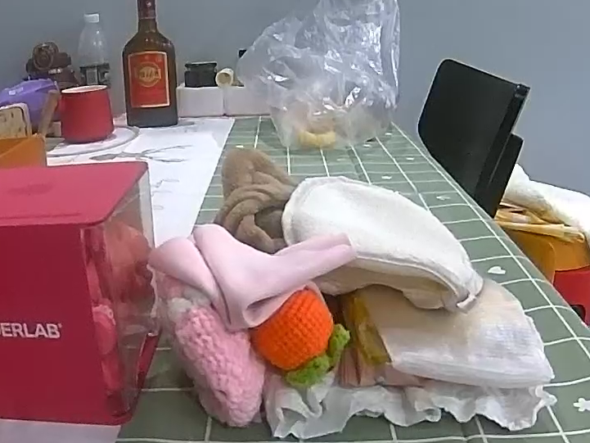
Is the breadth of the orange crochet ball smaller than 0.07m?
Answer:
yes
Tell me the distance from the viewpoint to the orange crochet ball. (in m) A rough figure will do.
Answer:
0.31m
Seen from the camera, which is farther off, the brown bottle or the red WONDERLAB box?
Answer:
the brown bottle
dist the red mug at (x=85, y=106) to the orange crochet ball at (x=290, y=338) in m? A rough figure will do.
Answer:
0.83m
